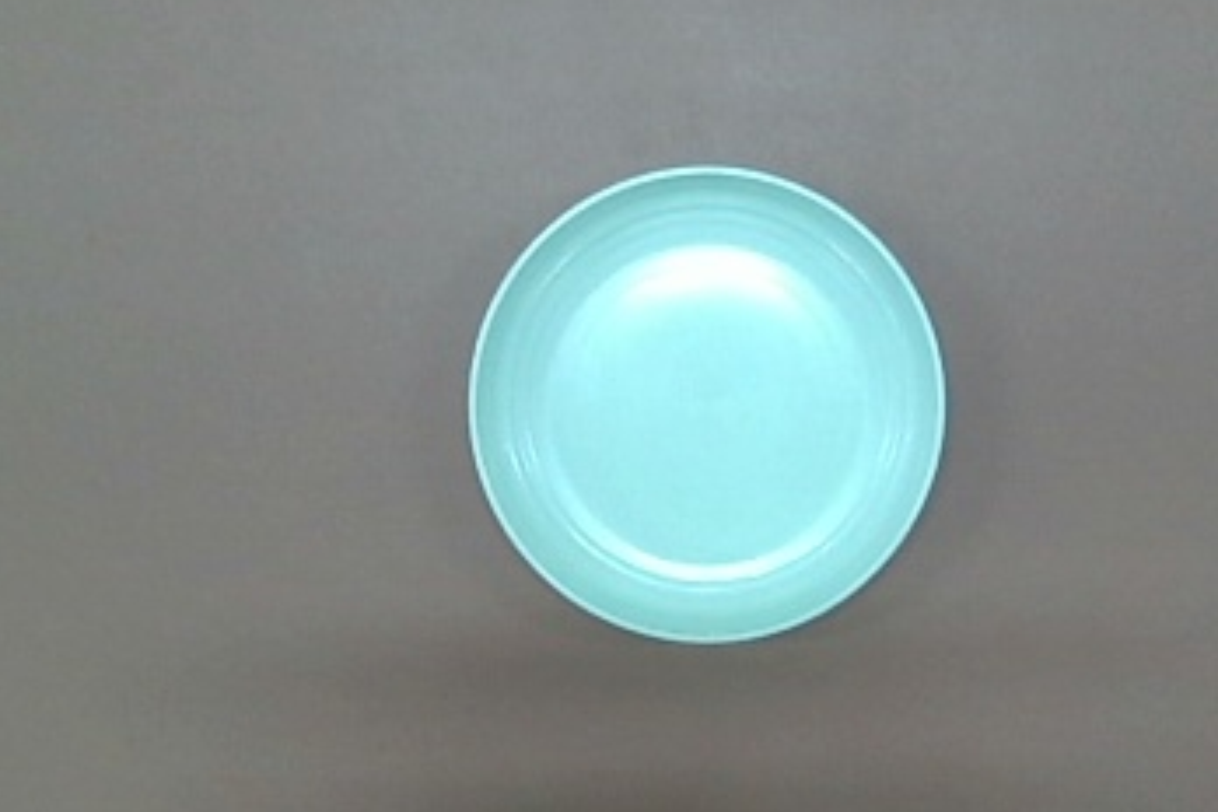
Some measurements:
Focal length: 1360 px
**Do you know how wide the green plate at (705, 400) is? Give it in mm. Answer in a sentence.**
The breadth of the green plate at (705, 400) is about 196 mm.

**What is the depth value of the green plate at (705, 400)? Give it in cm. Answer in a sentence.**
The distance between the lens and the green plate at (705, 400) is 57.9 cm.

